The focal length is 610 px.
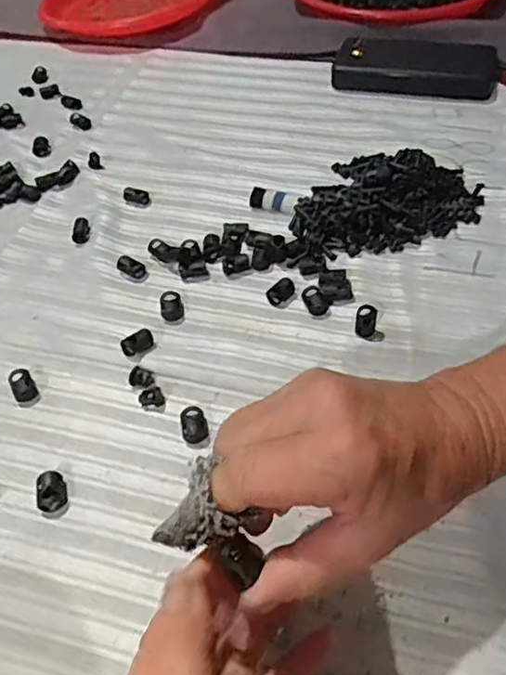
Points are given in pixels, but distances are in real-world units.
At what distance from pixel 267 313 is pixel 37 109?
36.1 centimetres

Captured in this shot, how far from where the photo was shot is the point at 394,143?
0.51 m

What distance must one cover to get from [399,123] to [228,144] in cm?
15.3

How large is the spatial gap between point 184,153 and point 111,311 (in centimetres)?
18.8

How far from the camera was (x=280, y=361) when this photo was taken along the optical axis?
0.38 metres

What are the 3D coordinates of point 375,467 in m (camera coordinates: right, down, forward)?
(0.043, 0.046, 0.216)

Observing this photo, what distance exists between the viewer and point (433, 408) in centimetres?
25.1

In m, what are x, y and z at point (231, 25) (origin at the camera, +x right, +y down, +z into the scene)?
(-0.024, -0.349, 0.671)

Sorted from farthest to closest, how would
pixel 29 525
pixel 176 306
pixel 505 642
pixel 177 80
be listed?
pixel 177 80 → pixel 176 306 → pixel 29 525 → pixel 505 642

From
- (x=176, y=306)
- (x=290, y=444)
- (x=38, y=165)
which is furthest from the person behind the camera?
(x=38, y=165)

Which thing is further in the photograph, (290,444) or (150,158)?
(150,158)

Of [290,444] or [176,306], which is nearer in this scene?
[290,444]

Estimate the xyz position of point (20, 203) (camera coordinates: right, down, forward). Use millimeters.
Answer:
(-191, -111, 511)

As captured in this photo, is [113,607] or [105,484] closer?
[113,607]

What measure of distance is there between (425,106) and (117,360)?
0.36 meters

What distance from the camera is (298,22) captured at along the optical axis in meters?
0.66

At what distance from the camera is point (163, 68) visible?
63.7cm

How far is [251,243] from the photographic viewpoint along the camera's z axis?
454 mm

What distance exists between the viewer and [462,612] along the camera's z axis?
0.929 ft

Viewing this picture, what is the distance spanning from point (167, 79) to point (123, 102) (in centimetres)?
5.6

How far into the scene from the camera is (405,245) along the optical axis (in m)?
0.43

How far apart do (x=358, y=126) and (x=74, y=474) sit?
377 mm

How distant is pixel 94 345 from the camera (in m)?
0.41
